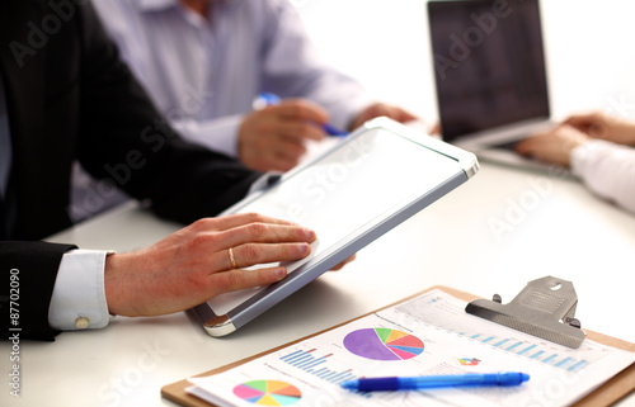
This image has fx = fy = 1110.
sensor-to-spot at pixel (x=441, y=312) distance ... 86.1 centimeters
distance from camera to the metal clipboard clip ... 84.4 centimeters
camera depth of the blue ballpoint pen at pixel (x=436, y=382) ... 74.2 centimeters
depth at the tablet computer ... 90.8 centimeters
